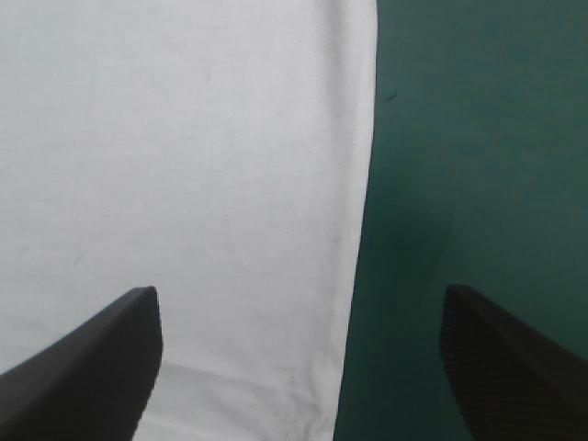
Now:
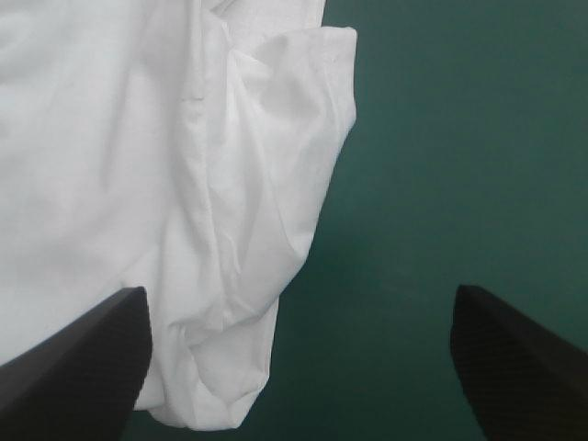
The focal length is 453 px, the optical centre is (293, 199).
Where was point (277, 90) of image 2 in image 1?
out of view
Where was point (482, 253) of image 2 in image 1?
out of view
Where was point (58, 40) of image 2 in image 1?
out of view
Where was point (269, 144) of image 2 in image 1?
out of view
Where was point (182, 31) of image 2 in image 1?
out of view
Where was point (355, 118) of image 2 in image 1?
out of view
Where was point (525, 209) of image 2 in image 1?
out of view
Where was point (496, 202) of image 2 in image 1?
out of view
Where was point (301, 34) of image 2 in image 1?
out of view
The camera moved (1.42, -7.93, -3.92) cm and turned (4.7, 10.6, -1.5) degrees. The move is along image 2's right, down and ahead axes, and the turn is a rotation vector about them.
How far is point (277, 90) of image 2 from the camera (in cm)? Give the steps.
In image 1: out of view, so can't triangulate
Depth ≈ 27.4 cm
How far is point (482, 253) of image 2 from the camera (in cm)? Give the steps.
In image 1: out of view, so can't triangulate
Depth ≈ 27.9 cm
